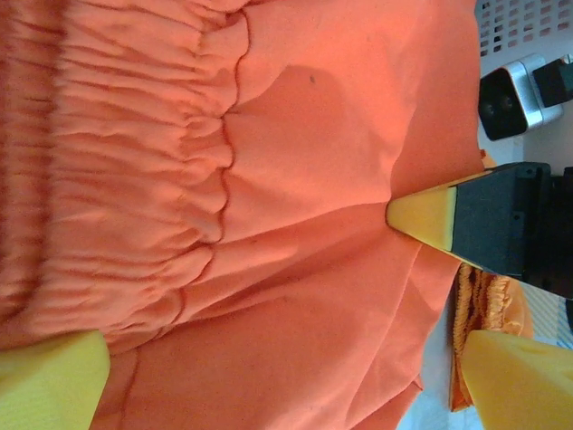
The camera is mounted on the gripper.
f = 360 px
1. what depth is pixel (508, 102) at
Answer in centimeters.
21.1
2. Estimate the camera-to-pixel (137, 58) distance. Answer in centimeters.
8.4
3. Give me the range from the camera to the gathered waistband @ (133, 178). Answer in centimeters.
8.6
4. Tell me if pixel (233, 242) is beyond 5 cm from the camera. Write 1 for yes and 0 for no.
1
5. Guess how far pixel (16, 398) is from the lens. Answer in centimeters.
6.3
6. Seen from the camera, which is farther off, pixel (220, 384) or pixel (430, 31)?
pixel (430, 31)
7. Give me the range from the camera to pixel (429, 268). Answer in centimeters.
21.5
